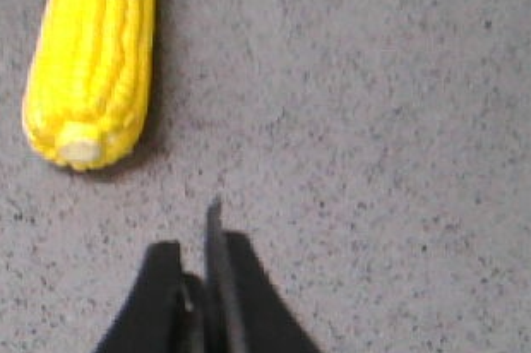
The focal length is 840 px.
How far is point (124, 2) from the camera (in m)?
0.365
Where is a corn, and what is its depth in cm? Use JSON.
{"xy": [84, 101], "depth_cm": 32.4}
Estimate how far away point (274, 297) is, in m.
0.093
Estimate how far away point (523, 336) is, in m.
0.294
